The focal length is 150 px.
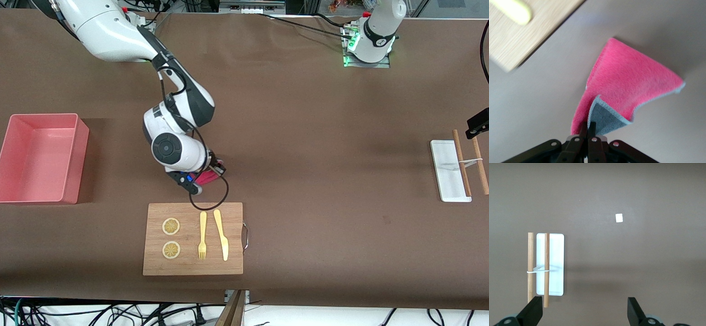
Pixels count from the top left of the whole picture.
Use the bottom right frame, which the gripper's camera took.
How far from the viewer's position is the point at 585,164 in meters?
0.53

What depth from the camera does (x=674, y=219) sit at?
0.53 metres

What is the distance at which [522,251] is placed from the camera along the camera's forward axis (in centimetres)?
55.5

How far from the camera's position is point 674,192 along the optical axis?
529 millimetres

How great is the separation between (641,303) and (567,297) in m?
0.29

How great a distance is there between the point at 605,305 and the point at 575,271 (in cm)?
17.3

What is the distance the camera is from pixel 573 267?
21.83 inches

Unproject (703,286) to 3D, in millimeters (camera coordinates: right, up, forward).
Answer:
(398, -157, 546)

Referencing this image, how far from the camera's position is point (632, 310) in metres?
0.13

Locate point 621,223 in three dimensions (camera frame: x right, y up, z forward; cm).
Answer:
(8.9, 7.6, 54.0)

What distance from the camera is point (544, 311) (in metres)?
0.57

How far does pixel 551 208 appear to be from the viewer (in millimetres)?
544

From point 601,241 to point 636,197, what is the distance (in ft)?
0.69

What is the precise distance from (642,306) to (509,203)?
64.8 centimetres

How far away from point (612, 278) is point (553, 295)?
0.24 meters

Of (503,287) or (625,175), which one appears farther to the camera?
(503,287)

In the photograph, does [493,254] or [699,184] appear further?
[493,254]

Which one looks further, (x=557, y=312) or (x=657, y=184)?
(x=557, y=312)

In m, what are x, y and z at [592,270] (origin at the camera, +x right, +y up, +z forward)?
(-0.019, -0.098, 0.553)

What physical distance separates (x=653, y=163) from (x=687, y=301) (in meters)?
0.53

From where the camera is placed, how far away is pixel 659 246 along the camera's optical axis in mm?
541
